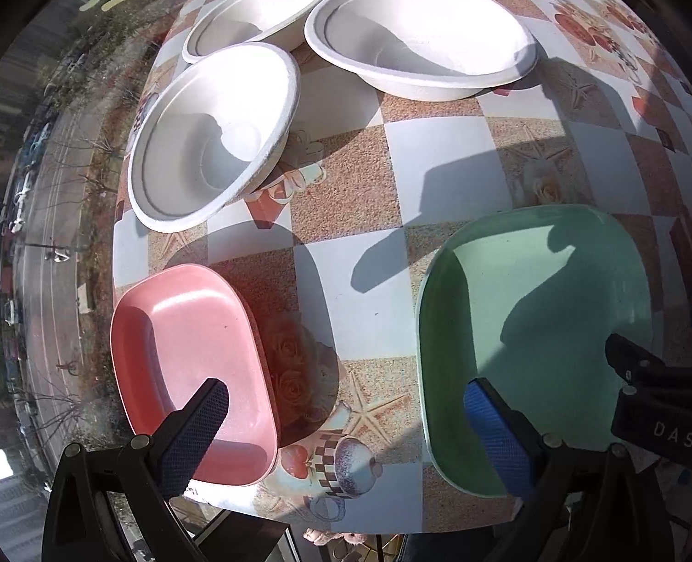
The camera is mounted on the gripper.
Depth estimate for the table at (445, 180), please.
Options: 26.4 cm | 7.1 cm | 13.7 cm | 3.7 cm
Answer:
13.7 cm
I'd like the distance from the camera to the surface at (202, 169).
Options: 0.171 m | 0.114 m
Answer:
0.171 m
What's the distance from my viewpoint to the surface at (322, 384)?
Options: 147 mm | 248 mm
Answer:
147 mm
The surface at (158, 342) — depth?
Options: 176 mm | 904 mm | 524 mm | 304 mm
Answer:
176 mm
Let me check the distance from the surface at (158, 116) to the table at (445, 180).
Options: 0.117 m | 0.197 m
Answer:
0.197 m
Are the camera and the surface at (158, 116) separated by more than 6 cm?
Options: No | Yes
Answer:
Yes
